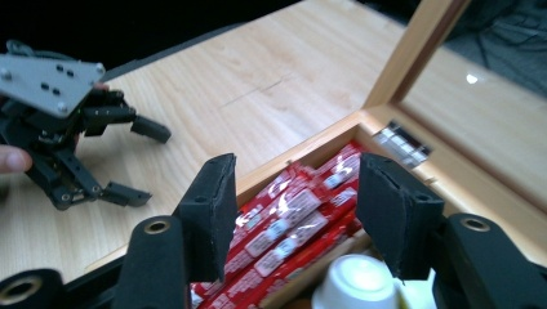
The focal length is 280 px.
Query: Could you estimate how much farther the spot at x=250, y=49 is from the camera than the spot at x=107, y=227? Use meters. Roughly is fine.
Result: Roughly 0.15 meters
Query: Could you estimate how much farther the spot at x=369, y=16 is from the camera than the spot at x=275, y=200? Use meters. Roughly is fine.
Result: Roughly 0.26 meters
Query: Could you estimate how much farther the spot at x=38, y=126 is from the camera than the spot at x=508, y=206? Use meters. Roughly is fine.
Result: Roughly 0.05 meters
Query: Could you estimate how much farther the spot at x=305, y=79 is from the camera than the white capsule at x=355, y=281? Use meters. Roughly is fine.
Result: Roughly 0.21 meters
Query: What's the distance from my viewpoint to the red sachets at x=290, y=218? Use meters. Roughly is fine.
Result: Roughly 0.18 meters
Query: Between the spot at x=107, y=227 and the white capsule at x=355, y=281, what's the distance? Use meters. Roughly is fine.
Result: Roughly 0.23 meters
